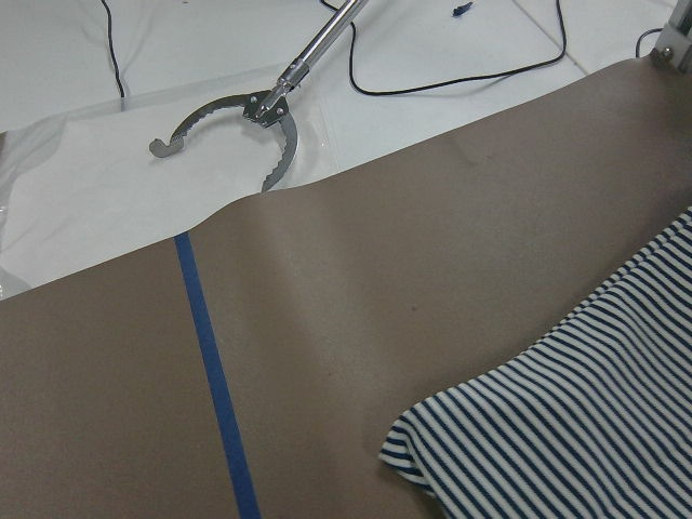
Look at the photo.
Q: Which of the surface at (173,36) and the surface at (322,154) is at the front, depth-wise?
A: Looks like the surface at (322,154).
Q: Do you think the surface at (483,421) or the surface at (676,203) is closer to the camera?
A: Closer: the surface at (483,421)
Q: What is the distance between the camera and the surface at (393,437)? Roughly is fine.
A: 10 inches.
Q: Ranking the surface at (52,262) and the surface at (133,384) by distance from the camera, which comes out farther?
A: The surface at (52,262).
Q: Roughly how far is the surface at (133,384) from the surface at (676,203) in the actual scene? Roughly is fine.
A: Close to 14 inches.
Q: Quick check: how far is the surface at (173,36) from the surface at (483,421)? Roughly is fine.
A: Around 24 inches, point to point.
